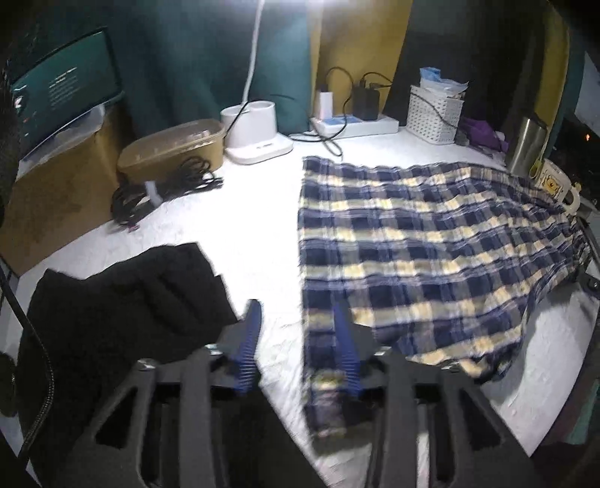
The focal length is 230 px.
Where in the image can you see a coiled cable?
[161,187]

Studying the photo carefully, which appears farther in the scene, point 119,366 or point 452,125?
point 452,125

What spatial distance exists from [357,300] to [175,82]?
38.1 centimetres

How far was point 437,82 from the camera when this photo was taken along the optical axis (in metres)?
0.294

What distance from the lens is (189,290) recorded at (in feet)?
0.518

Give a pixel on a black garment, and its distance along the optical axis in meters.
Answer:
(123, 300), 0.142 meters

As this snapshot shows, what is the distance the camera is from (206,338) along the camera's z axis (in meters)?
0.140

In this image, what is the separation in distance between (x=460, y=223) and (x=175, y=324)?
0.947 feet

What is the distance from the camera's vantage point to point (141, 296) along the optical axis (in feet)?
0.476

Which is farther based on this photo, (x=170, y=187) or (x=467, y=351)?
(x=170, y=187)

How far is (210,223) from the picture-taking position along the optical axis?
22.9cm

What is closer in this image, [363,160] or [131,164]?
[131,164]

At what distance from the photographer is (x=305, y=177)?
25.6 centimetres

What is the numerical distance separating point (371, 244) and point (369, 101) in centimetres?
32.9

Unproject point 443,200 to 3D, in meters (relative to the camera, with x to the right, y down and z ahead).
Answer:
(0.177, -0.058, 0.232)

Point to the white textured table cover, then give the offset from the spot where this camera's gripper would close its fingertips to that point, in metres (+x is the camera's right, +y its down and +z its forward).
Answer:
(254,225), offset (-0.041, -0.059, 0.098)

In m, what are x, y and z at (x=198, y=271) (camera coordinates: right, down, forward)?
(-0.081, 0.018, 0.178)

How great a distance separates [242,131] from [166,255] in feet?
0.760

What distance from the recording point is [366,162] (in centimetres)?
32.5

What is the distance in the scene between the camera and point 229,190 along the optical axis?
269mm
